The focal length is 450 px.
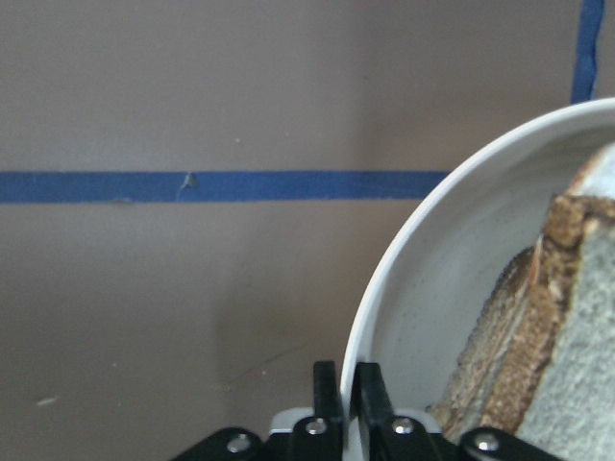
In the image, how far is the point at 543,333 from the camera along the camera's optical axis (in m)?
0.155

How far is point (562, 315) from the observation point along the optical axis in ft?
0.498

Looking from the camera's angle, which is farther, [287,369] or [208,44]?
[287,369]

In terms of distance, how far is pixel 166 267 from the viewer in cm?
17.1

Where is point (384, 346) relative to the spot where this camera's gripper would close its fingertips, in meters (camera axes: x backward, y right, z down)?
(-0.015, 0.017, -0.013)

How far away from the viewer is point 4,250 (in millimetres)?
162

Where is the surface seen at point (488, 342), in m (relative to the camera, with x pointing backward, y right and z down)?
(-0.169, 0.068, 0.042)

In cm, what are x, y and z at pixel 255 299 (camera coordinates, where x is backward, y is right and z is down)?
(-17.8, -2.2, 2.7)

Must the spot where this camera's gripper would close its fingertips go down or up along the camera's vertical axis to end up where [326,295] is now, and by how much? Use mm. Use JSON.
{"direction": "up", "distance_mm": 32}

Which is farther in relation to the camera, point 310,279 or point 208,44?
point 310,279

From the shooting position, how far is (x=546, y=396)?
0.160m

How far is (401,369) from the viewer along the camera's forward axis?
177 millimetres

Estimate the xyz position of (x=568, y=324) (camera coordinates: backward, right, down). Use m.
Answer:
(-0.152, 0.088, 0.031)

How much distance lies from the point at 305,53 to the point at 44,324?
0.141 m

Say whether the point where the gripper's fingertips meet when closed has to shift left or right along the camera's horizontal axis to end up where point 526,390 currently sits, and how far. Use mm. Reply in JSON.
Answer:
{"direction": "right", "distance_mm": 65}

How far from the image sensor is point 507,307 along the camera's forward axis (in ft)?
0.548

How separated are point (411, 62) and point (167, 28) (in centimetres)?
9.0

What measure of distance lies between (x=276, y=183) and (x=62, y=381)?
0.114 meters

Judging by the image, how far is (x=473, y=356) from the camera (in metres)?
0.173

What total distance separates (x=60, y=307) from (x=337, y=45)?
5.65 inches

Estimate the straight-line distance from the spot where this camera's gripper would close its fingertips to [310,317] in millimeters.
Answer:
34

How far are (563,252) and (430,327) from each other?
0.057 metres

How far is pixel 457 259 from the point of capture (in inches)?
7.15

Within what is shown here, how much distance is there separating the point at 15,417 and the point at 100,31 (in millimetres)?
150
